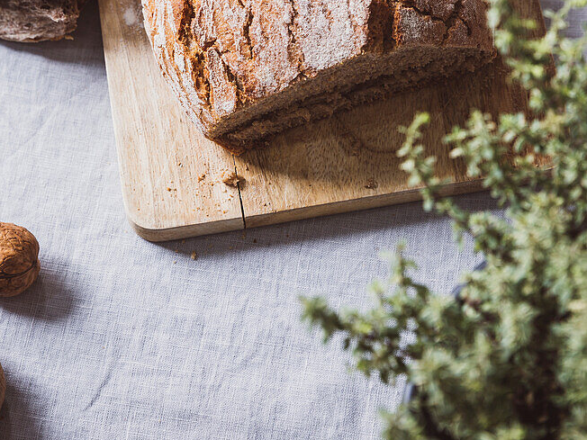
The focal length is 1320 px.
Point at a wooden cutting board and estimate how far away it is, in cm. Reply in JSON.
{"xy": [300, 155], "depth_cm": 63.5}
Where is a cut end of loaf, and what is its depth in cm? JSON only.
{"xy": [346, 93], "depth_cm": 63.3}
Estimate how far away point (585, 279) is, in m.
0.421
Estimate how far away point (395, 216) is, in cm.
63.5
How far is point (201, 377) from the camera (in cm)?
61.0
